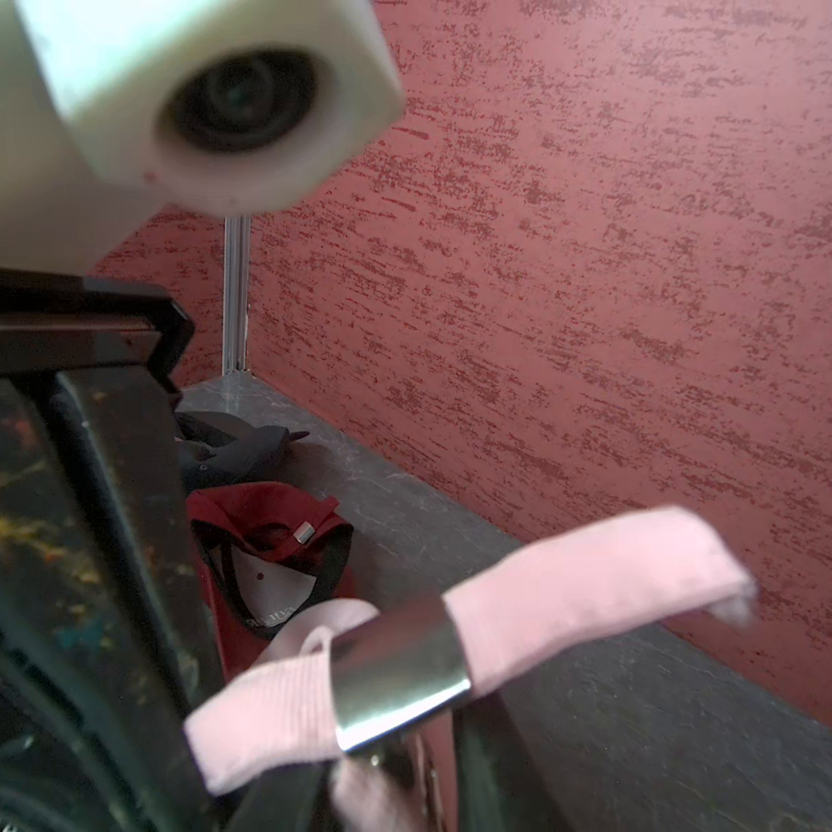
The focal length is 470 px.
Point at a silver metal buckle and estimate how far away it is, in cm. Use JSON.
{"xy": [396, 660], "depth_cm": 7.0}
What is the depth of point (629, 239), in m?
0.51
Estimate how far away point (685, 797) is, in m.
0.44
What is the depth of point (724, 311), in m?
0.48
